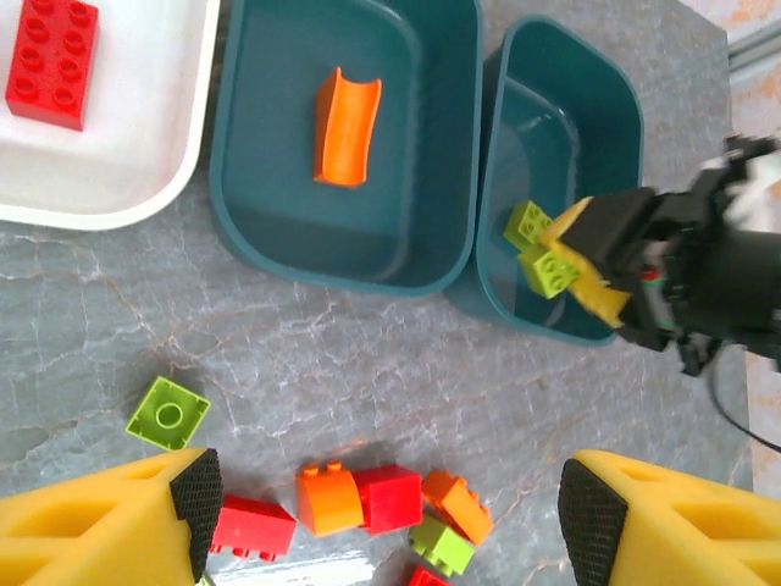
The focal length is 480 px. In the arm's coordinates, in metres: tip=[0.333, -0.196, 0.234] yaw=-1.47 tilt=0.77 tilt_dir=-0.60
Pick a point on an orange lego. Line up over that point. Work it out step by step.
Orange lego: at (446, 491)
Going straight down, the gripper lands at: (202, 394)
Offset right in the picture ≈ 0.158 m
Offset up in the picture ≈ -0.073 m
Picture right, in the arm's axes = (cos(yaw), sin(yaw)) = (cos(-1.47), sin(-1.47)) = (0.101, -0.995)
Picture up, in the arm's axes = (-sin(yaw), cos(yaw)) = (0.995, 0.101)
Move = offset right * picture right + offset up * picture up = 0.158 * (0.101, -0.995) + (-0.073) * (0.995, 0.101) = (-0.057, -0.165) m
New position = tip + move = (0.333, -0.196) + (-0.057, -0.165) = (0.276, -0.361) m
Length of the move = sqrt((-0.057)^2 + (-0.165)^2) = 0.175 m
Lined up before the move (within 0.02 m)? 0.175 >= 0.02, so no
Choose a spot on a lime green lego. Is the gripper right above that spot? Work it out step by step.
Lime green lego: at (166, 420)
Going straight down, the gripper lands at: (202, 394)
Offset right in the picture ≈ -0.017 m
Offset up in the picture ≈ -0.013 m
Picture right, in the arm's axes = (cos(yaw), sin(yaw)) = (cos(-1.47), sin(-1.47)) = (0.101, -0.995)
Picture up, in the arm's axes = (-sin(yaw), cos(yaw)) = (0.995, 0.101)
Move = offset right * picture right + offset up * picture up = -0.017 * (0.101, -0.995) + (-0.013) * (0.995, 0.101) = (-0.015, 0.016) m
New position = tip + move = (0.333, -0.196) + (-0.015, 0.016) = (0.318, -0.180) m
Length of the move = sqrt((-0.015)^2 + 0.016^2) = 0.022 m
Lined up (within 0.02 m)? 0.022 >= 0.02, so no
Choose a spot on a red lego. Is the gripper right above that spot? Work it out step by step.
Red lego: at (250, 525)
Going straight down, the gripper lands at: (202, 394)
Offset right in the picture ≈ 0.026 m
Offset up in the picture ≈ -0.071 m
Picture right, in the arm's axes = (cos(yaw), sin(yaw)) = (cos(-1.47), sin(-1.47)) = (0.101, -0.995)
Picture up, in the arm's axes = (-sin(yaw), cos(yaw)) = (0.995, 0.101)
Move = offset right * picture right + offset up * picture up = 0.026 * (0.101, -0.995) + (-0.071) * (0.995, 0.101) = (-0.068, -0.033) m
New position = tip + move = (0.333, -0.196) + (-0.068, -0.033) = (0.265, -0.229) m
Length of the move = sqrt((-0.068)^2 + (-0.033)^2) = 0.076 m
Lined up (within 0.02 m)? 0.076 >= 0.02, so no
